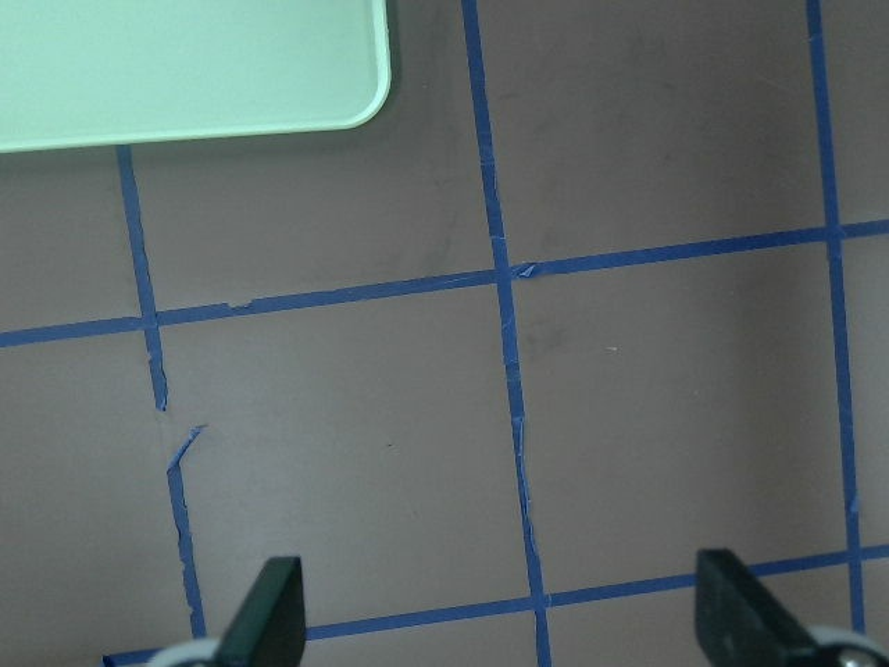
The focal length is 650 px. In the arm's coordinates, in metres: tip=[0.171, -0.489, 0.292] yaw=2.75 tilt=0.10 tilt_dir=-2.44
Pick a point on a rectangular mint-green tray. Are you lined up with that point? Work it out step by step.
Rectangular mint-green tray: at (97, 72)
Where the gripper would land: (450, 411)
Error right in the picture ≈ -0.226 m
Error up in the picture ≈ 0.233 m
Picture right, in the arm's axes = (cos(yaw), sin(yaw)) = (cos(2.75), sin(2.75)) = (-0.924, 0.382)
Picture up, in the arm's axes = (-sin(yaw), cos(yaw)) = (-0.382, -0.924)
Move = error right * picture right + error up * picture up = -0.226 * (-0.924, 0.382) + 0.233 * (-0.382, -0.924) = (0.120, -0.302) m
New position = tip + move = (0.171, -0.489) + (0.120, -0.302) = (0.291, -0.791) m
Length of the move = sqrt(0.120^2 + (-0.302)^2) = 0.325 m
Lined up (within 0.02 m)? 0.325 >= 0.02, so no
